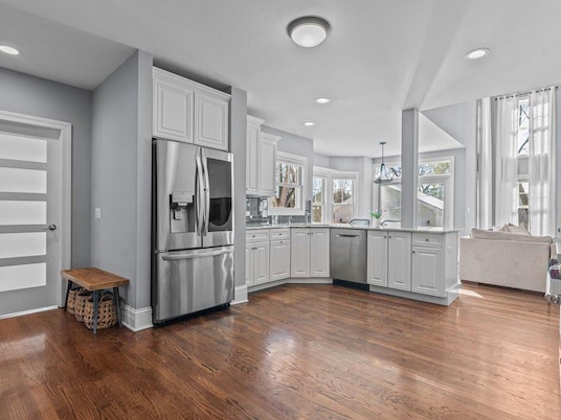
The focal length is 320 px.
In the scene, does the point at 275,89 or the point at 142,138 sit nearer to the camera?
the point at 142,138

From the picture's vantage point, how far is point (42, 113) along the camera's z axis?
138 inches

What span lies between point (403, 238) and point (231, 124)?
2573 mm

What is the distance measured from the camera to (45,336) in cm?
281

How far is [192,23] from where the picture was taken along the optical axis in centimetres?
251

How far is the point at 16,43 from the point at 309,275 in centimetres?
421

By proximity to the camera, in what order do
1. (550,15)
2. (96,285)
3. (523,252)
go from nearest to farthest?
(550,15) → (96,285) → (523,252)

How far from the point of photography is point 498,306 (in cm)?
368

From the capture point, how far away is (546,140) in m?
7.20

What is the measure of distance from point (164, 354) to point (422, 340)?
2119 millimetres

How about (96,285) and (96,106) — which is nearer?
(96,285)

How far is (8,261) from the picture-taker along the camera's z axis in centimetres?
338

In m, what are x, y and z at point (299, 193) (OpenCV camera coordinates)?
(0.39, -0.32, 6.30)

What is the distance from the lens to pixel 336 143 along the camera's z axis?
691 centimetres

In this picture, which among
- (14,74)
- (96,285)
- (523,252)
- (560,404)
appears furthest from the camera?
(523,252)

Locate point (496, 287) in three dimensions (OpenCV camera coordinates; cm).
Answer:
(321, 116, 462)

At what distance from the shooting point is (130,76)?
10.1ft

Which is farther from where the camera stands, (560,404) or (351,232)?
(351,232)

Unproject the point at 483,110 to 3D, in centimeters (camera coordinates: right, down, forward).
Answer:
(520, -256, 803)

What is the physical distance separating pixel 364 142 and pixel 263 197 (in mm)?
2852

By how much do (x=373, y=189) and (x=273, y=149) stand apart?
465 cm

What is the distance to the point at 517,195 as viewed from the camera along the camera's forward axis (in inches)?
297

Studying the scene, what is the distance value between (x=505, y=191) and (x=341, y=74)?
648cm
